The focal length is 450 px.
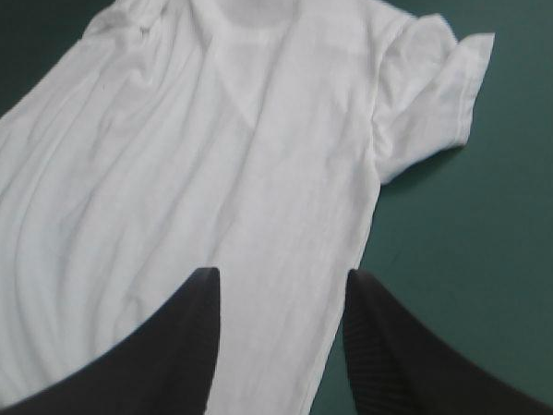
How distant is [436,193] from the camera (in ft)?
1.264

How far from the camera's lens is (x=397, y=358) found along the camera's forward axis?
80 millimetres

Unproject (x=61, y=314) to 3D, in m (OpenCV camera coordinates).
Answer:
(-0.167, 0.083, 0.363)

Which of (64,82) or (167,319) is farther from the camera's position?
(64,82)

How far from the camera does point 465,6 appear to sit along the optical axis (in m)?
0.502

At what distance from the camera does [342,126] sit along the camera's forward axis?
0.427m

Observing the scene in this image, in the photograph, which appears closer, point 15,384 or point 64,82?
point 15,384

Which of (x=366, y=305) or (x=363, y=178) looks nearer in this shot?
(x=366, y=305)

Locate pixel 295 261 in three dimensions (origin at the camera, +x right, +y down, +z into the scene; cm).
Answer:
(1.5, 4.2, 36.5)

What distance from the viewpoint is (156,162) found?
0.429 m

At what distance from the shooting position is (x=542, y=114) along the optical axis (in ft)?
1.364

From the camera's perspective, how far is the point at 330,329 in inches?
13.24

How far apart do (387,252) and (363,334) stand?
0.272m

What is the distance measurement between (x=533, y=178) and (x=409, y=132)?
0.107 m

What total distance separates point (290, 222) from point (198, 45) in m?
0.254

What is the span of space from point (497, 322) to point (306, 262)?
0.141 m

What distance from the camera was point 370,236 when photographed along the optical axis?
37.2cm
